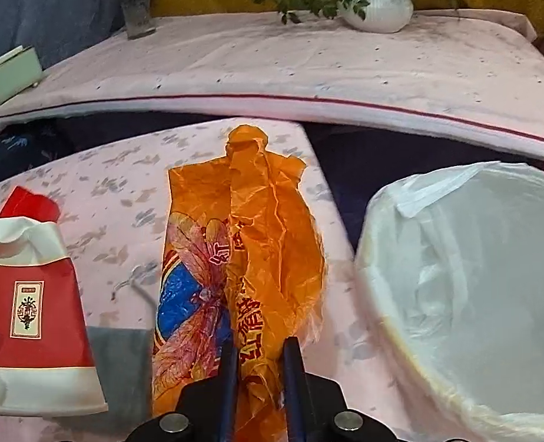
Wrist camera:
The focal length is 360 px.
**Question:** How far is the spot at column 523, row 362 from where the picture was taken?
**Answer:** 31.9 centimeters

**Question:** How far would I have to move to get from the spot at column 145, row 353 to the spot at column 188, row 256 in a straight line?
**Answer:** 8.5 centimeters

**Question:** Calculate the distance from the spot at column 523, row 362 to the spot at column 202, row 279.
**Answer:** 37.9 centimeters

